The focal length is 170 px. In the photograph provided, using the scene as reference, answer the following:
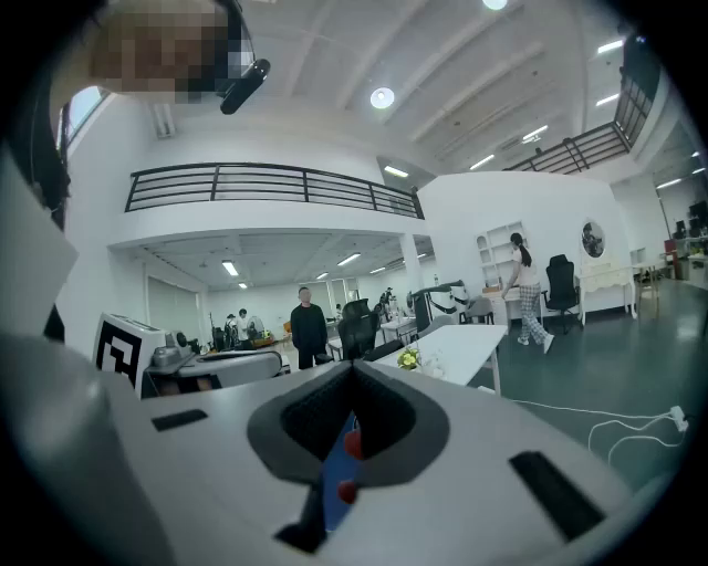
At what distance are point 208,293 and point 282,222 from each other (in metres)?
5.029

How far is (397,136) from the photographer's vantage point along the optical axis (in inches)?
167.25

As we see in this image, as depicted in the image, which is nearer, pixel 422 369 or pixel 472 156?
pixel 422 369

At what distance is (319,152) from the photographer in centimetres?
299.1

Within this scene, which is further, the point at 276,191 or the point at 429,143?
the point at 429,143

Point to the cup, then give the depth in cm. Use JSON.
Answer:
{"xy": [437, 371], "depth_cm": 64.6}

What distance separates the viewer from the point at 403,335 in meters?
3.381

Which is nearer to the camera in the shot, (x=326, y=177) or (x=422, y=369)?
(x=422, y=369)

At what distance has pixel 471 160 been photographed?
199.39 inches

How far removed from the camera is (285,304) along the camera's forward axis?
6.048 metres

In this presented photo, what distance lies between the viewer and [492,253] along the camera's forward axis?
2517mm

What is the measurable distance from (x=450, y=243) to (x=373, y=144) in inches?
128.28

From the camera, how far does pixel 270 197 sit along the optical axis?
92.25 inches

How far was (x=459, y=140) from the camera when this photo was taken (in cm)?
425.1

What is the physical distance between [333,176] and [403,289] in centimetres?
504.1

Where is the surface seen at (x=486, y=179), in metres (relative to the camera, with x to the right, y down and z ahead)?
(2.582, -1.978, 2.445)

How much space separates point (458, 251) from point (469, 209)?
35.58 inches

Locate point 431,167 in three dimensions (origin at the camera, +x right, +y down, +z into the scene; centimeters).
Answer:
(274.9, -399.5, 488.9)
